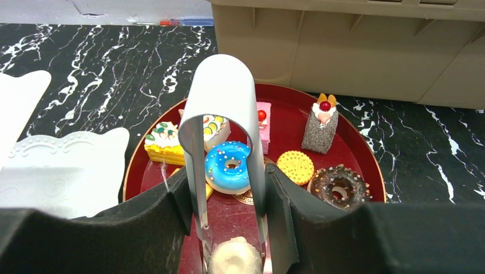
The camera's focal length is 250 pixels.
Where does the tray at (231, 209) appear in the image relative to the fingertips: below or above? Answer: below
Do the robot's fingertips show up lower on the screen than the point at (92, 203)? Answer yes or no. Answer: no
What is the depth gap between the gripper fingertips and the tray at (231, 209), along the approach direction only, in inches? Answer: approx. 1.6 inches
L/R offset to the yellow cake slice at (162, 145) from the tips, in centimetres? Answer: left: 8.8 centimetres
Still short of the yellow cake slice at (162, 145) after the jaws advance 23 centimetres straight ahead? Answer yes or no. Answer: no
